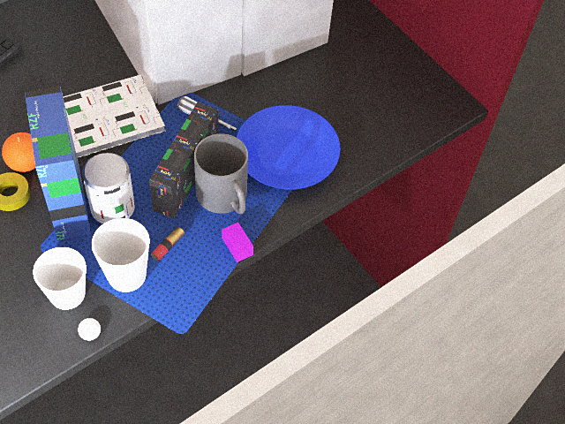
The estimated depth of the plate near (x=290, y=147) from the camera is 5.2 feet.
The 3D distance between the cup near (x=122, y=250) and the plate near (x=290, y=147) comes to 1.2 feet.
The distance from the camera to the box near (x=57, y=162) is 4.3 feet.
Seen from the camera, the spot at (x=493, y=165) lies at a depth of 8.9 feet.
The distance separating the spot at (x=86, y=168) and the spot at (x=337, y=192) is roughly 1.4 feet.
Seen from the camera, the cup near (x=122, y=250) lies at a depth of 4.7 feet.
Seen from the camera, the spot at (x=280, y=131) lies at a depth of 5.3 feet.
